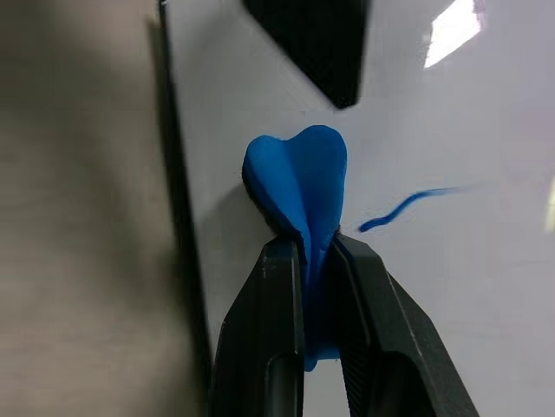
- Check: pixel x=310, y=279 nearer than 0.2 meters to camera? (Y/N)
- Y.
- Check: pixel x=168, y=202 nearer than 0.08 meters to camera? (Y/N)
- N.
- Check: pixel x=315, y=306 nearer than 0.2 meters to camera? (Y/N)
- Y.
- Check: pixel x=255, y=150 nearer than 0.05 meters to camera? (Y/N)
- N.
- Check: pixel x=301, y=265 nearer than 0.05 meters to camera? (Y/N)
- N.
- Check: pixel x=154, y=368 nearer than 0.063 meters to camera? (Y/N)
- N.
